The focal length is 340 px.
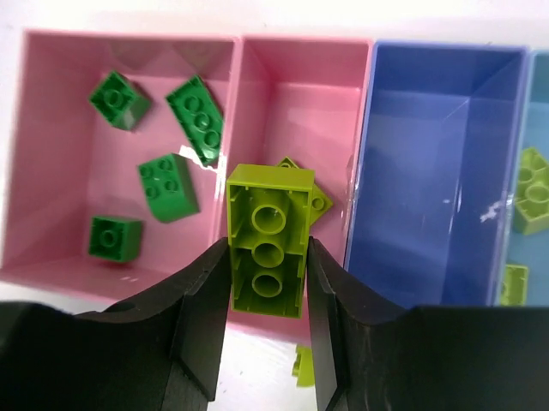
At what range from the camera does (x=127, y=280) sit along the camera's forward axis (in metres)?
0.241

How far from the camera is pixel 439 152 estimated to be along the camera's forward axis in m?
0.234

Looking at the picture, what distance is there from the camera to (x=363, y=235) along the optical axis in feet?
0.796

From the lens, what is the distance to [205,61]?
0.748ft

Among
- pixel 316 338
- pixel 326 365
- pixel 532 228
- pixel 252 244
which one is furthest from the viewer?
pixel 532 228

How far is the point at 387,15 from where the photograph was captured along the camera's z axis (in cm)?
24.4

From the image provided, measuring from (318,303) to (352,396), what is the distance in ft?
0.102

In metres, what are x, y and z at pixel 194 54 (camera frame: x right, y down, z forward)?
(-0.057, -0.097, 0.218)

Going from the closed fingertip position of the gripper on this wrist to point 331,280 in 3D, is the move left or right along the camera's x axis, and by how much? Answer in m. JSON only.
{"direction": "right", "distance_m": 0.020}

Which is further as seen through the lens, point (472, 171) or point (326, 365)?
point (472, 171)

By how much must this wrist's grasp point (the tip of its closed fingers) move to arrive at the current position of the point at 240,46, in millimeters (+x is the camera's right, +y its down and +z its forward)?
(-18, -107, 40)

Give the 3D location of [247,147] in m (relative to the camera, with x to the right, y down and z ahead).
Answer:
(-0.023, -0.036, 0.221)

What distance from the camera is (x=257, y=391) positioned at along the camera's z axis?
0.259m

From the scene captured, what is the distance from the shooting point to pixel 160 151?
273 mm

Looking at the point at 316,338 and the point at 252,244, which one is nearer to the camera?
the point at 316,338

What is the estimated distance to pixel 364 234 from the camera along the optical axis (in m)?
0.243

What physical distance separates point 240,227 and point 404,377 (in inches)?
3.96

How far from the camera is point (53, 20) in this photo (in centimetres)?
29.8

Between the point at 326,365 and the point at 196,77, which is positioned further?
the point at 196,77

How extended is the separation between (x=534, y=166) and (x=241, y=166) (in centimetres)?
18.9

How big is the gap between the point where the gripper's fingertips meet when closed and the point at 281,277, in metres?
0.017

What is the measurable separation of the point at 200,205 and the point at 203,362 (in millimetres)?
184

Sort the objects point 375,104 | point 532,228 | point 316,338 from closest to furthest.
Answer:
1. point 316,338
2. point 532,228
3. point 375,104

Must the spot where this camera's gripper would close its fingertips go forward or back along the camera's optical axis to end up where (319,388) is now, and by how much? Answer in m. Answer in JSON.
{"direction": "back", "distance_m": 0.059}

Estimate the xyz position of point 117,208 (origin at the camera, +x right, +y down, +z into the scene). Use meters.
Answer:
(-0.137, 0.005, 0.280)

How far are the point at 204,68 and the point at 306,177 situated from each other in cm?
15.6

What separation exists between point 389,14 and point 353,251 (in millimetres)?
175
